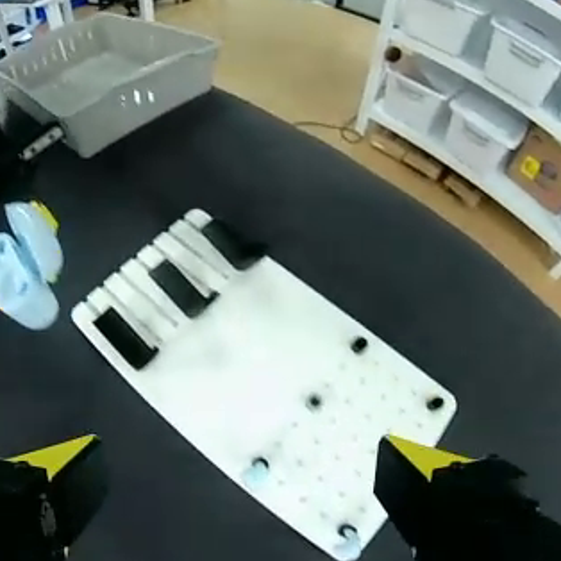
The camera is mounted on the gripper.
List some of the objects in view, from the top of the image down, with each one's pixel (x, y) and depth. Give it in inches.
white storage bin: [410, 97], 51.9 in
white storage bin: [483, 129], 44.6 in
cardboard box: [392, 145], 60.8 in
cardboard box: [460, 188], 56.3 in
white pegboard: [286, 393], 10.9 in

